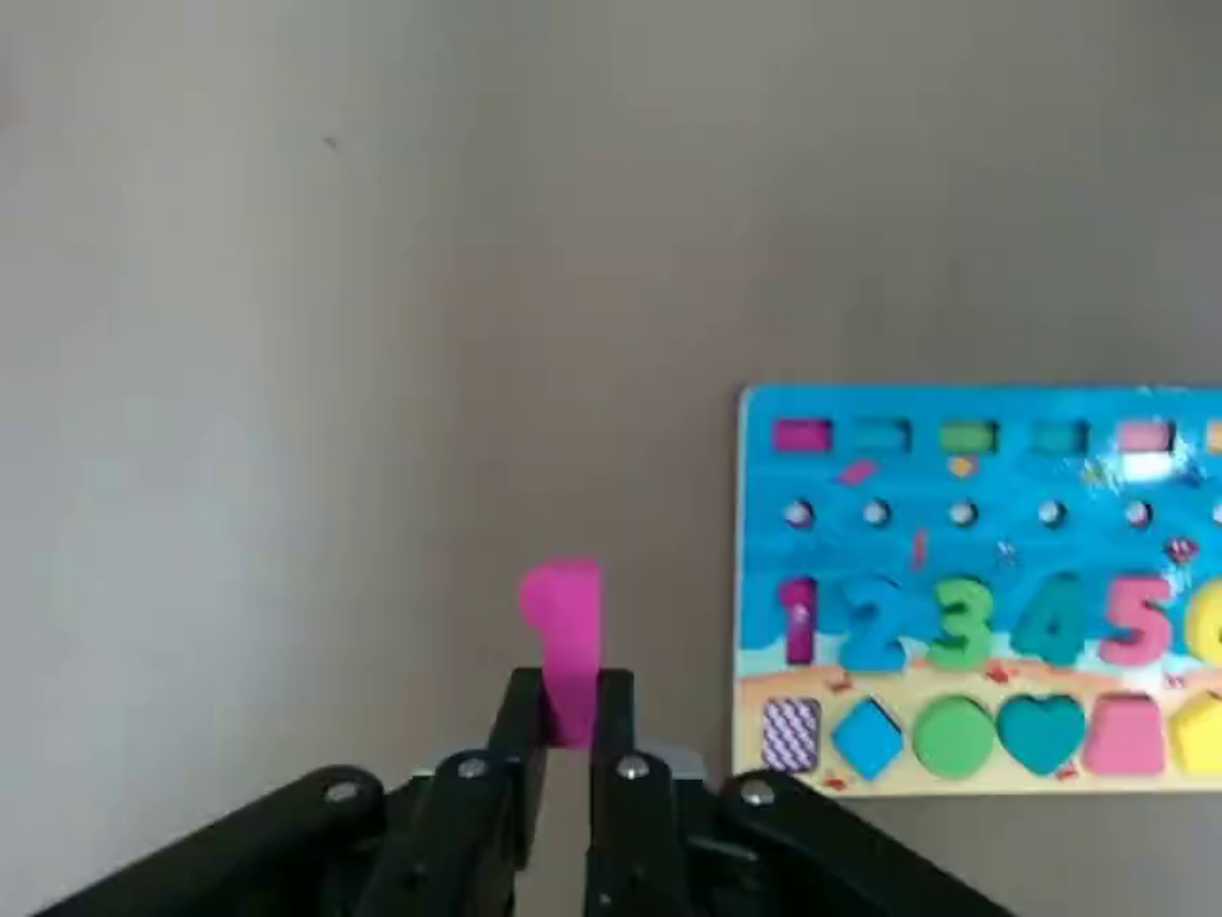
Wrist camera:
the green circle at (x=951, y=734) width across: 1.4 inches
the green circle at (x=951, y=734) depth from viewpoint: 12.3 inches
